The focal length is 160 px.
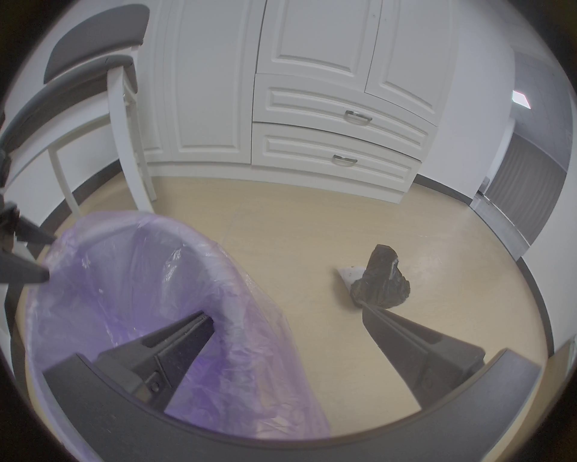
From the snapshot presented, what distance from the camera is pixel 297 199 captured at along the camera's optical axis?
635 mm

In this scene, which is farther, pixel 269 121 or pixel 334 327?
pixel 269 121

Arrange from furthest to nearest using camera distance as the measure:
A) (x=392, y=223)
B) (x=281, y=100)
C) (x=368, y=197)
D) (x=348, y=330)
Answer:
(x=368, y=197), (x=392, y=223), (x=281, y=100), (x=348, y=330)

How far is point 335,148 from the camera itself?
0.582m

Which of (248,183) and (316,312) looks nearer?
(316,312)

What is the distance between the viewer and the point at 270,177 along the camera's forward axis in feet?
2.293

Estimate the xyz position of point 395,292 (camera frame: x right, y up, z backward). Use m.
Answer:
(0.159, -0.090, -0.195)

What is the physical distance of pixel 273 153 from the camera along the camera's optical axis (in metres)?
0.614

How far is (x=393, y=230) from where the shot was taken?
0.567 meters

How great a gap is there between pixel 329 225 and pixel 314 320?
1.076 ft

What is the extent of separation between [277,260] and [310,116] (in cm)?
52.3

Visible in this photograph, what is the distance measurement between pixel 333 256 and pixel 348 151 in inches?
17.73

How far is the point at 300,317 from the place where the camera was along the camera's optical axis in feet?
0.970

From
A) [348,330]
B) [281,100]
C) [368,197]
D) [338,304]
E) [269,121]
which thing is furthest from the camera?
[368,197]

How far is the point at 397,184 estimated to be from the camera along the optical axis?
2.188 ft

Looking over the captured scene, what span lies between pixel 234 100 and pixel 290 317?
2.350 ft

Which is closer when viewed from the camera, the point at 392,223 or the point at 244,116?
the point at 244,116

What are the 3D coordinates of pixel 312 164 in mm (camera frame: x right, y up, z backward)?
(105, 287, -641)

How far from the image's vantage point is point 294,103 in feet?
1.533

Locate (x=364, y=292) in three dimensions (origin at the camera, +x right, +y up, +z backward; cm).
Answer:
(14.1, -11.3, -26.2)

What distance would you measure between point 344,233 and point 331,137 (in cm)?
38.2

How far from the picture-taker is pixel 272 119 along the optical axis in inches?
20.19

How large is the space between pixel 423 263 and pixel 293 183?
0.634 metres
